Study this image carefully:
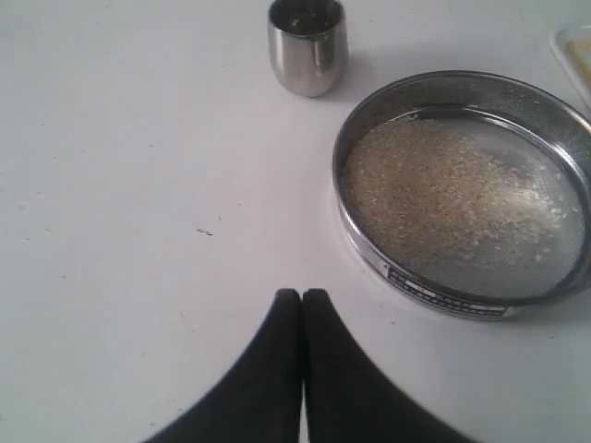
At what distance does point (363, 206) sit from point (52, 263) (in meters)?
0.248

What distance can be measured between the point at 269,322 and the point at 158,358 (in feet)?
0.809

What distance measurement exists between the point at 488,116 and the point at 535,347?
0.671 ft

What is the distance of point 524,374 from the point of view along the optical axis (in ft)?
0.965

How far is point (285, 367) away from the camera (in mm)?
80

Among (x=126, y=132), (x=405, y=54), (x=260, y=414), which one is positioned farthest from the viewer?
(x=405, y=54)

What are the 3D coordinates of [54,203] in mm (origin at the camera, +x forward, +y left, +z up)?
(389, 203, -2)

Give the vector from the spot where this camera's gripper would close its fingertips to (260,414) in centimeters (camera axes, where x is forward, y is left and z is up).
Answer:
(-5.5, 0.6, 0.2)

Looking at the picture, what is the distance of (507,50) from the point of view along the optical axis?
466mm

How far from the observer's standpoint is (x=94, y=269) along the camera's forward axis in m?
0.352

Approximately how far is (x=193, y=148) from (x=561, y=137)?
0.321 meters

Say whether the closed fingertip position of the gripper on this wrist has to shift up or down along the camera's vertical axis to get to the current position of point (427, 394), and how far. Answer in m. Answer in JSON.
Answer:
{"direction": "down", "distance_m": 0.091}

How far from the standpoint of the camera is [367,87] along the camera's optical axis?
17.64 inches

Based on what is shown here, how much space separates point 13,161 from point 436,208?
14.75 inches

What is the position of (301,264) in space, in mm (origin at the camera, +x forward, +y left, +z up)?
(346, -6, -48)

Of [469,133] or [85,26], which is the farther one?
[85,26]

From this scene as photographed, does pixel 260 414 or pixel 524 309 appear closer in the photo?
pixel 260 414

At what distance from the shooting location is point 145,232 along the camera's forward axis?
36.9 centimetres

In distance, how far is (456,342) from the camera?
308 millimetres

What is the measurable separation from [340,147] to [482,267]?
0.456 ft

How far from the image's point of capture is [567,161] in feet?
1.267

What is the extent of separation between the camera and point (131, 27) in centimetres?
51.9

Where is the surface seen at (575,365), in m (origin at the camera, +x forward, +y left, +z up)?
(0.295, -0.181, -0.106)

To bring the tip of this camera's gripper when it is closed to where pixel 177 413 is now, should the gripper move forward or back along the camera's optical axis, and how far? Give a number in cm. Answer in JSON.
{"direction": "forward", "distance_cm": 17.3}

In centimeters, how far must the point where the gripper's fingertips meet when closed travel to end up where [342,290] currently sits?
21.9

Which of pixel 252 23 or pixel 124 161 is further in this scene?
pixel 252 23

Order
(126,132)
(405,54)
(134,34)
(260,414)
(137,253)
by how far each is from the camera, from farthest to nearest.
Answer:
(134,34), (405,54), (126,132), (137,253), (260,414)
